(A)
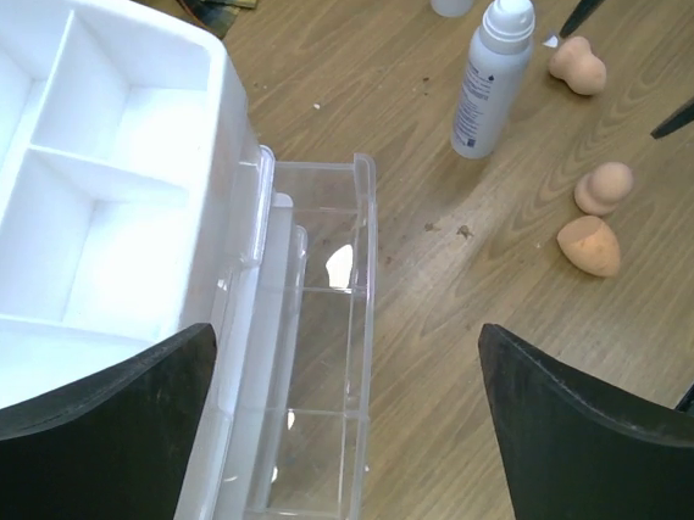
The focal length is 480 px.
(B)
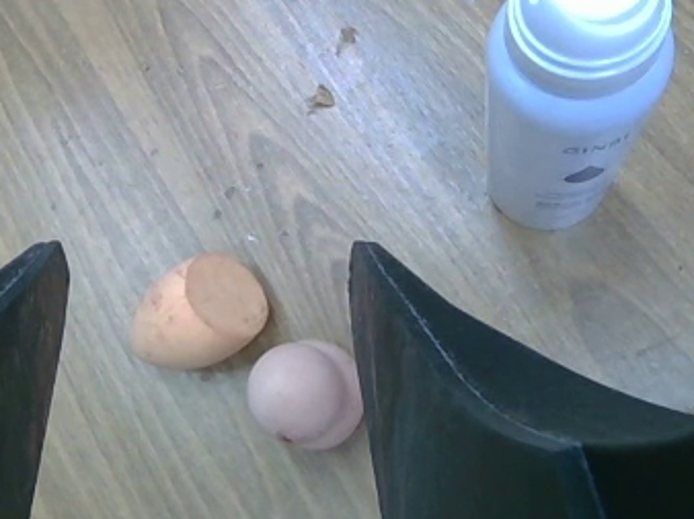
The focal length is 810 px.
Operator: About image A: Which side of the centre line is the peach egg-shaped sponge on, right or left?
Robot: right
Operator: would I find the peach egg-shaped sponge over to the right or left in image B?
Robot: left
